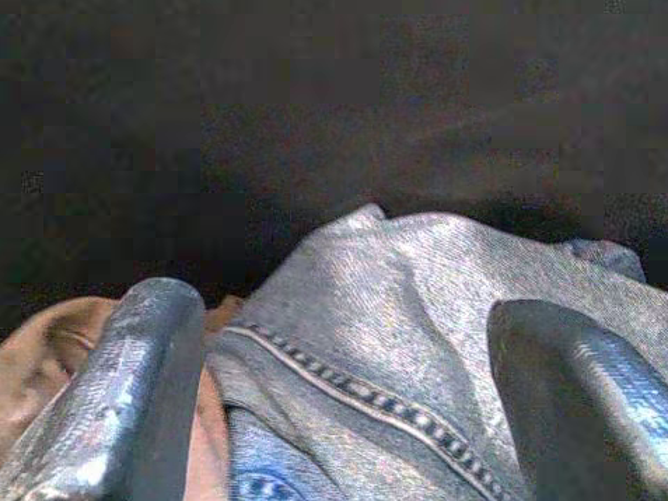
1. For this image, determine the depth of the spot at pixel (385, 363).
Depth: 23.3 cm.
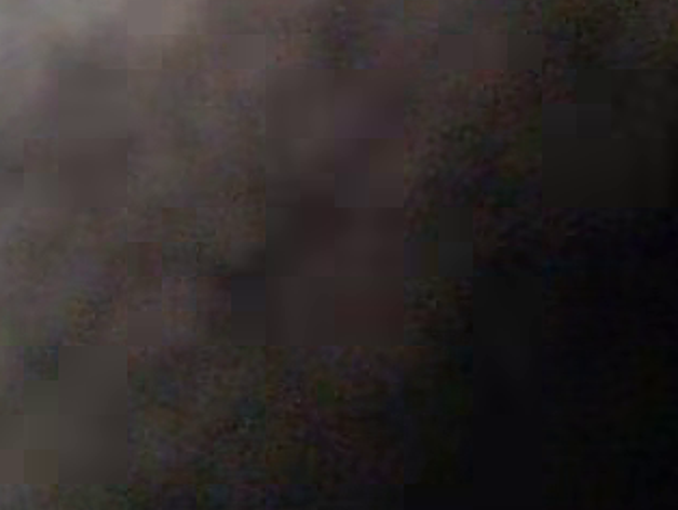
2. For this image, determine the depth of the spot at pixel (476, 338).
Depth: 8.9 cm.
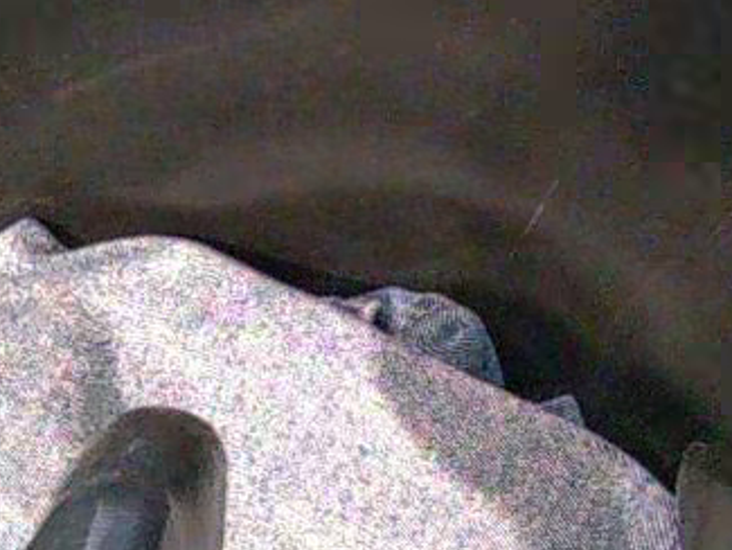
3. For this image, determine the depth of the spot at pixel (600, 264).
Depth: 17.1 cm.
